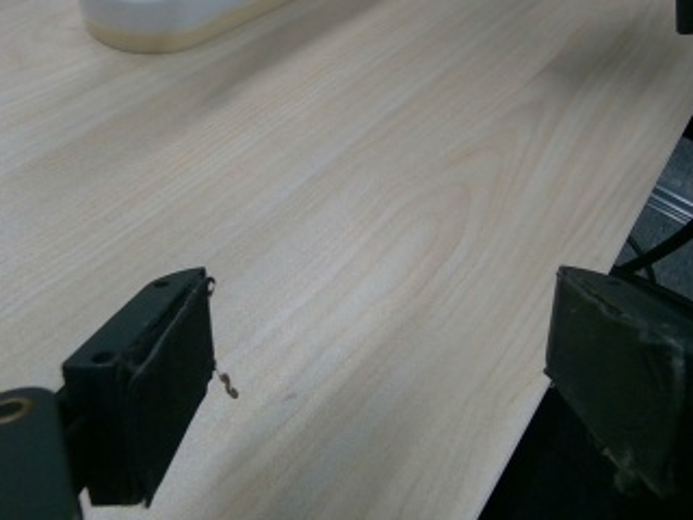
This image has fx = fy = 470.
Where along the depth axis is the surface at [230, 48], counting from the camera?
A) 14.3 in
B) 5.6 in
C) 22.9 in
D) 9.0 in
D)
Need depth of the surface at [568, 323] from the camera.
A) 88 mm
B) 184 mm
A)
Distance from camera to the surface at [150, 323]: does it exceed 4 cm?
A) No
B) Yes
B)
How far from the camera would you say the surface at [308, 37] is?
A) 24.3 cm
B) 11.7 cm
A)
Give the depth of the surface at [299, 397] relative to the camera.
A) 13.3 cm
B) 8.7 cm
A)
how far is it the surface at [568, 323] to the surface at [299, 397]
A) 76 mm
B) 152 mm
A)
